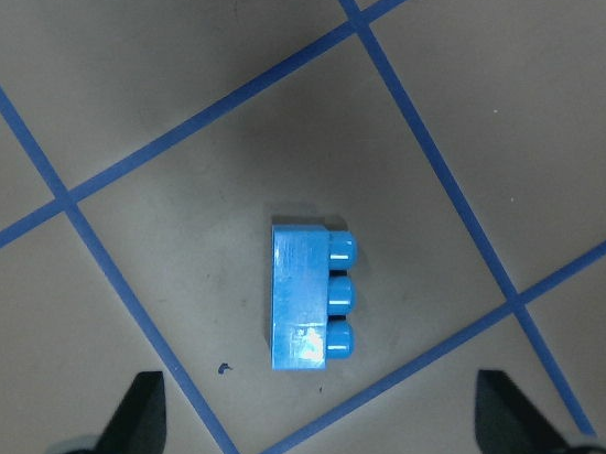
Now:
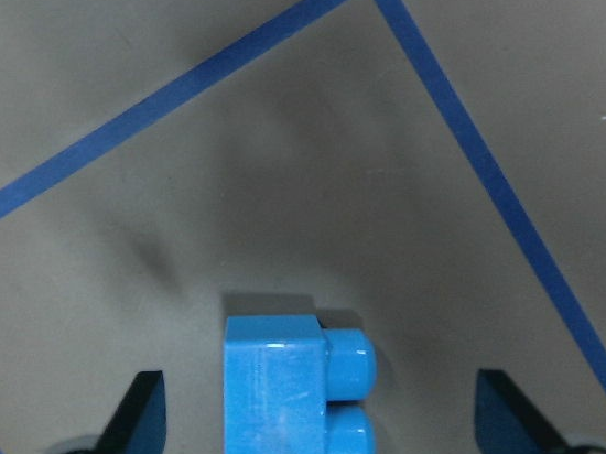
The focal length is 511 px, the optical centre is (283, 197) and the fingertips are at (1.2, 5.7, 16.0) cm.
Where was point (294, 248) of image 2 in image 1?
[310, 185]
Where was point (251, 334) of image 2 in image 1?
[288, 229]
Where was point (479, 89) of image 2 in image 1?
[422, 93]
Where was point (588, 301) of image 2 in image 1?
[484, 221]
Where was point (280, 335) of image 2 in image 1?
[304, 231]
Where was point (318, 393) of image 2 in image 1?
[325, 265]
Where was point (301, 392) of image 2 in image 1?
[315, 263]
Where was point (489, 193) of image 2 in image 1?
[425, 154]
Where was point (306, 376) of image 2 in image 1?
[318, 254]
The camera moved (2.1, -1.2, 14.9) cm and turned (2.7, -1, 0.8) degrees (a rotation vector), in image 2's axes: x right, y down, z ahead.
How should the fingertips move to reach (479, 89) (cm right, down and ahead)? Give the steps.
In image 1: (422, 93)
Lens distortion: small
With the camera's turn undone = (422, 93) rotated by (-2.7, 1, -0.8) degrees = (429, 115)
Shift in x = 429 − 479 = -50 px
Pixels from centre = 429 − 283 = 146 px
Depth = (focal length × move right − pixels from centre × move ahead) ÷ shift = (511 × 2.1 − 146 × 14.9) ÷ (-50) = (1073.1 − 2175.4) ÷ (-50) = -1102.3 ÷ (-50) = 22.0 cm
Right of the camera = (x − centre x) × depth ÷ focal length = (479 − 283) × 22.0 ÷ 511 = 8.4 cm
Down from the camera = (y − centre y) × depth ÷ focal length = (89 − 197) × 22.0 ÷ 511 = -4.6 cm
Offset = (right, down, depth) − fingertips = (8.4, -4.6, 22.0) − (1.2, 5.7, 16.0) = (7.2, -10.3, 6.0) cm
Between the fingers? no
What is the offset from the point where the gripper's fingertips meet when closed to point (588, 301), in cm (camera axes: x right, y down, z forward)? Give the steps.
In image 1: (484, 221)
Lens distortion: small
With the camera's turn undone = (484, 221) rotated by (-2.7, 1, -0.8) degrees = (496, 243)
Shift in x = 496 − 588 = -92 px
Pixels from centre = 496 − 283 = 213 px
Depth = (focal length × move right − pixels from centre × move ahead) ÷ shift = (511 × 2.1 − 213 × 14.9) ÷ (-92) = (1073.1 − 3173.7) ÷ (-92) = -2100.6 ÷ (-92) = 22.8 cm
Right of the camera = (x − centre x) × depth ÷ focal length = (588 − 283) × 22.8 ÷ 511 = 13.6 cm
Down from the camera = (y − centre y) × depth ÷ focal length = (301 − 197) × 22.8 ÷ 511 = 4.6 cm
Offset = (right, down, depth) − fingertips = (13.6, 4.6, 22.8) − (1.2, 5.7, 16.0) = (12.4, -1.1, 6.8) cm
Between the fingers? no
